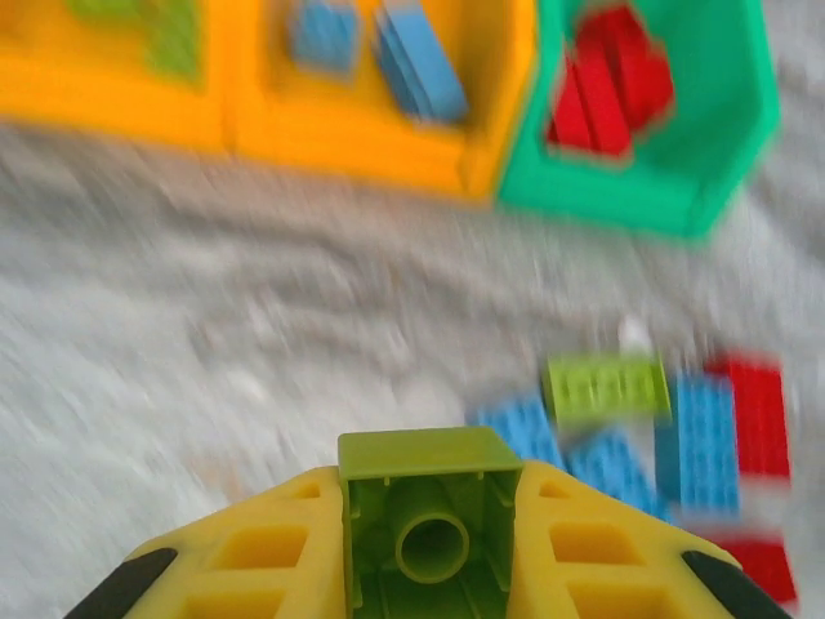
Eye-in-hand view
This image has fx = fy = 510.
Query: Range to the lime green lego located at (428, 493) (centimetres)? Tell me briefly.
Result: It's 8.2 cm away.
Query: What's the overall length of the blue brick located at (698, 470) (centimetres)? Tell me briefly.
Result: 6.5 cm or so.
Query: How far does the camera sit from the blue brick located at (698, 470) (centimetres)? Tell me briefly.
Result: Approximately 24.1 cm.
